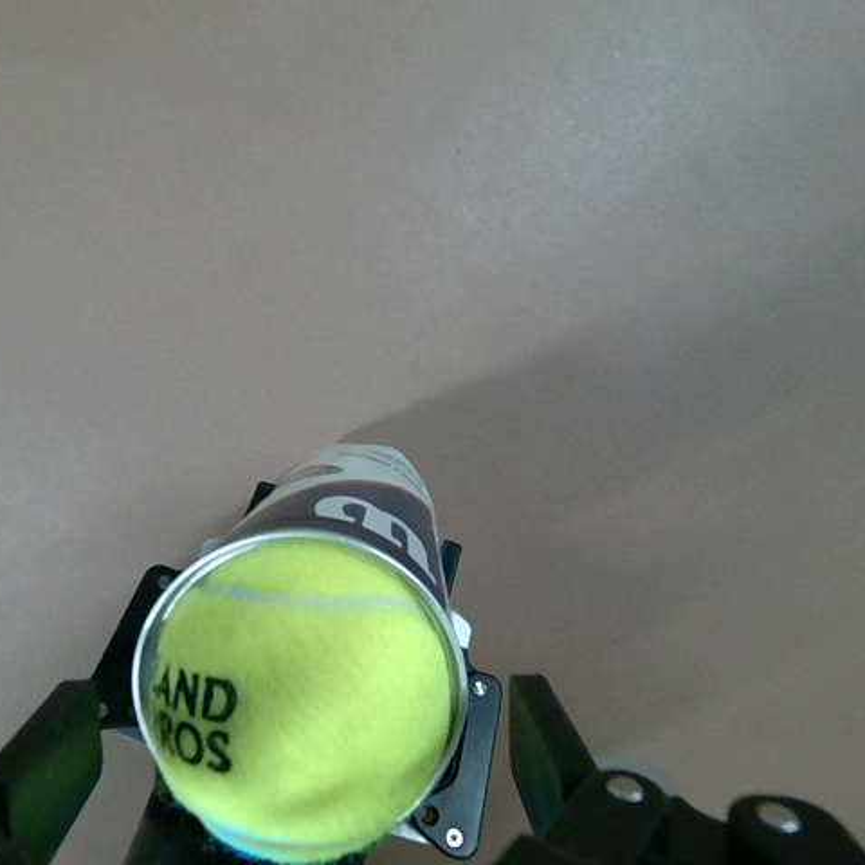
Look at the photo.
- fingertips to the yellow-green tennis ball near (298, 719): 2.6 cm
